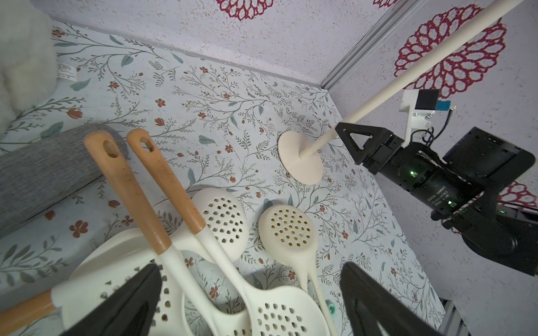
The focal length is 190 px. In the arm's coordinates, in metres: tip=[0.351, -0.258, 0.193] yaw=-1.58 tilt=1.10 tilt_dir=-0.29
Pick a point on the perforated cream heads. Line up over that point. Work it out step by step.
Perforated cream heads: at (286, 230)
Spot straight below the gripper: (194, 282)
Error right in the picture: about 0.136 m
Error up in the picture: about 0.069 m
Picture right, in the arm's axes = (cos(yaw), sin(yaw)) = (cos(-1.58), sin(-1.58)) = (-0.009, -1.000)
Picture up, in the arm's axes = (-sin(yaw), cos(yaw)) = (1.000, -0.009)
Move = error right * picture right + error up * picture up = 0.136 * (-0.009, -1.000) + 0.069 * (1.000, -0.009) = (0.068, -0.137) m
Target = tip + move = (0.351, -0.258) + (0.068, -0.137) = (0.419, -0.395) m
Length of the move = sqrt(0.068^2 + (-0.137)^2) = 0.153 m
Already lined up (within 0.02 m)? 0.153 >= 0.02, so no
